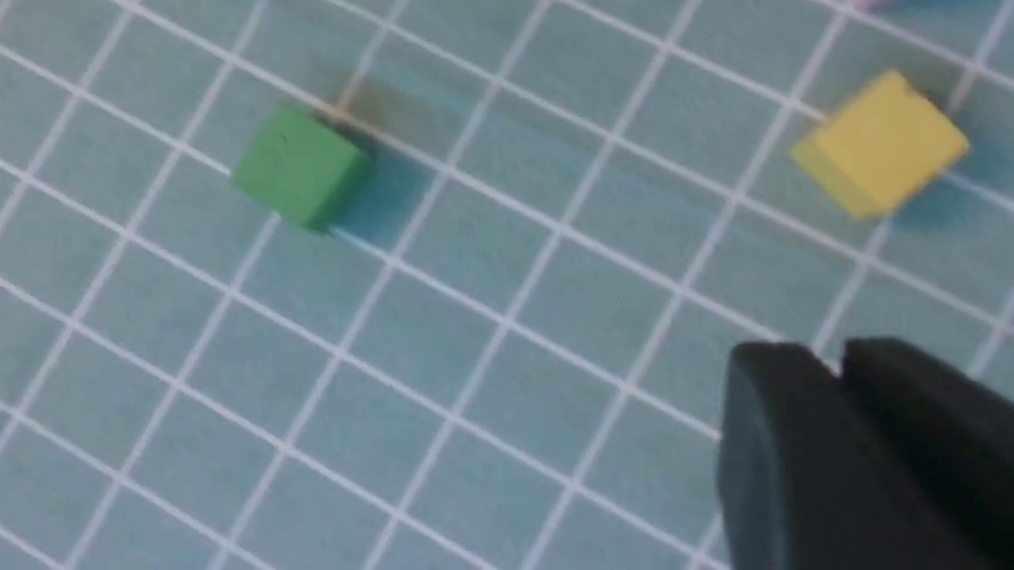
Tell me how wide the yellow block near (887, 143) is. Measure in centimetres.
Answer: Around 4.2 centimetres.
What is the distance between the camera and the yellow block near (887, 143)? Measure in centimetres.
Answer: Around 34.4 centimetres.
